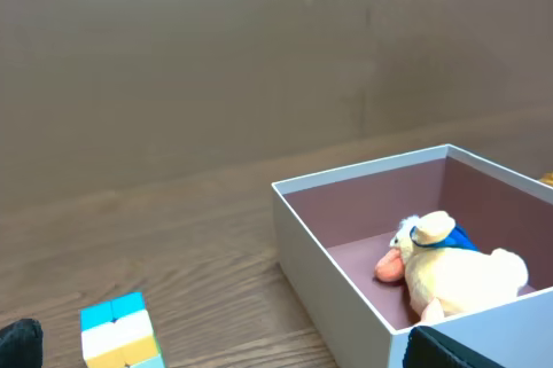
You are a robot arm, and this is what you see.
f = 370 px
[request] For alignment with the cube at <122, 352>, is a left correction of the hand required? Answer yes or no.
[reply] yes
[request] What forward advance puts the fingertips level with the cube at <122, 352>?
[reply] Around 12 cm forward.
